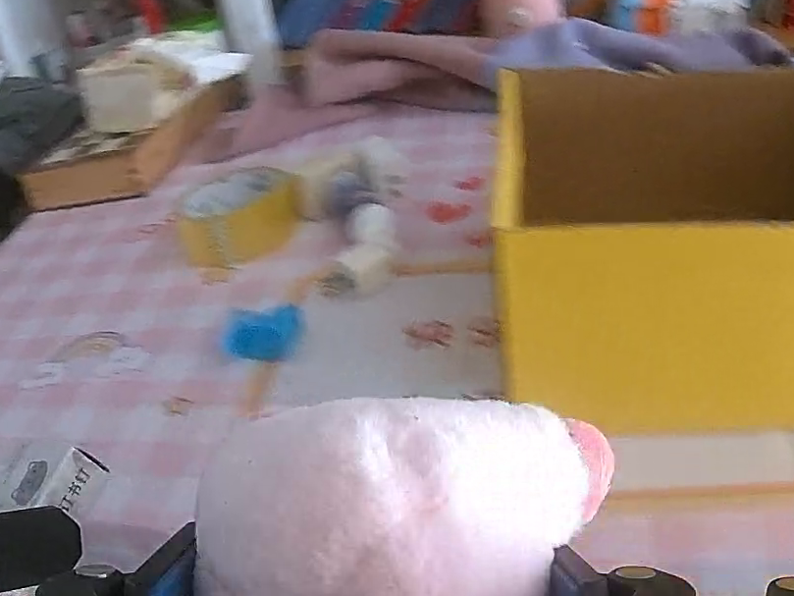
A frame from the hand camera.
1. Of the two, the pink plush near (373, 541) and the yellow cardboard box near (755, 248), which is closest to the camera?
pink plush
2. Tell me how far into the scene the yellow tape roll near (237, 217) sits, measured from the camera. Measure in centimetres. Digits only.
52.2
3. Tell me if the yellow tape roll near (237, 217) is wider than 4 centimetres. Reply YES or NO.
YES
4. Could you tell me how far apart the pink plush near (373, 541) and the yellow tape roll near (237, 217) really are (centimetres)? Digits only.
45.5
